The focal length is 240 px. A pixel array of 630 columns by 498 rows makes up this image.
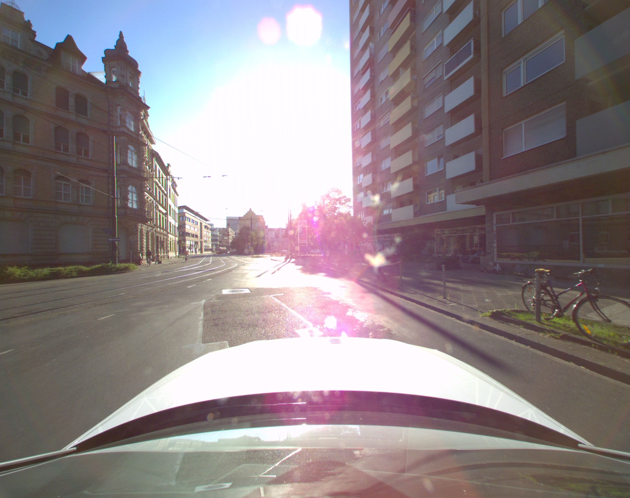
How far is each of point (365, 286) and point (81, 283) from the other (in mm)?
13947

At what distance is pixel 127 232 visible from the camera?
81.8 feet

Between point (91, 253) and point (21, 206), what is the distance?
5421mm

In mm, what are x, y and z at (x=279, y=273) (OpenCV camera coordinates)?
(-2611, 1676, 15553)

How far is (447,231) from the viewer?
2236 centimetres

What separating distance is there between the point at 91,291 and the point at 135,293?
210 centimetres

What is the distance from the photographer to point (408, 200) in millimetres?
27292

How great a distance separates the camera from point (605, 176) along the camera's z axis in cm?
745

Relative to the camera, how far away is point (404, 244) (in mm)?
16918

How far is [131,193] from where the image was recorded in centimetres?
2420

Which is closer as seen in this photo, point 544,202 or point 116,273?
point 544,202

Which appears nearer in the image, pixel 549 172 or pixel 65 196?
pixel 549 172

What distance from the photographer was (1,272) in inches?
550

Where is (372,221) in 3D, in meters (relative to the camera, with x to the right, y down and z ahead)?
(6.99, -3.41, 30.77)

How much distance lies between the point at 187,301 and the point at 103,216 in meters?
23.0

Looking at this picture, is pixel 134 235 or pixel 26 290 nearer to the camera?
pixel 26 290

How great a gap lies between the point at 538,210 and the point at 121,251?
32983 mm

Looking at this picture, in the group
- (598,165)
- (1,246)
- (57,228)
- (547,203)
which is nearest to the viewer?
(598,165)

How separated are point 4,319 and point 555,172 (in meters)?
16.2

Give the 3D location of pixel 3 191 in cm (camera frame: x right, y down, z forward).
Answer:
(-2416, -426, 1801)

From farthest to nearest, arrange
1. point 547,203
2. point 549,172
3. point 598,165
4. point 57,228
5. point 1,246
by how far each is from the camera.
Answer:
point 57,228 → point 1,246 → point 547,203 → point 549,172 → point 598,165

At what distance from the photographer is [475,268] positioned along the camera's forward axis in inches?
591

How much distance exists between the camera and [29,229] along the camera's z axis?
1884 centimetres
